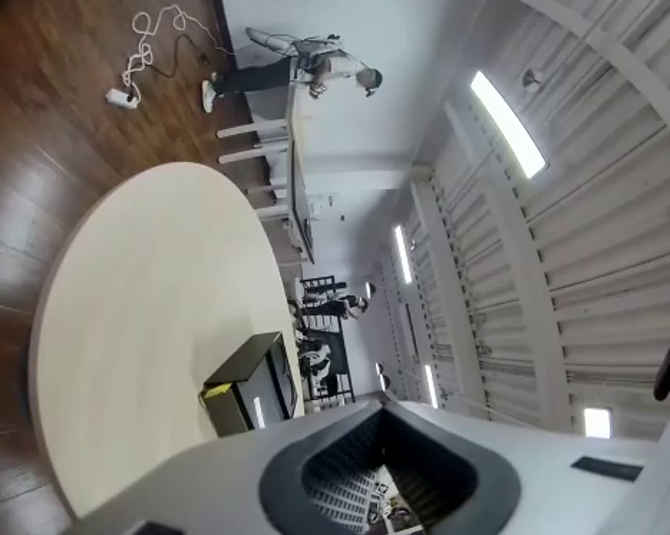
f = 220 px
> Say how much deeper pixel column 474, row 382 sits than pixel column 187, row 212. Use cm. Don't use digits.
Two hundred thirteen centimetres.
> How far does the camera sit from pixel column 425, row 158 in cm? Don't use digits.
Three hundred thirty-four centimetres.
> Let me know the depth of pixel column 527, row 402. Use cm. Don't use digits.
One hundred fifty-seven centimetres.
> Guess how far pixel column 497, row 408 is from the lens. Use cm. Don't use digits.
Two hundred ten centimetres.
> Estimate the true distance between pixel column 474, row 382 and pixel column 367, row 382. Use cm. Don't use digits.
Two hundred forty-four centimetres.
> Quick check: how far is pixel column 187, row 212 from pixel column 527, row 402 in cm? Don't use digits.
Three hundred nineteen centimetres.
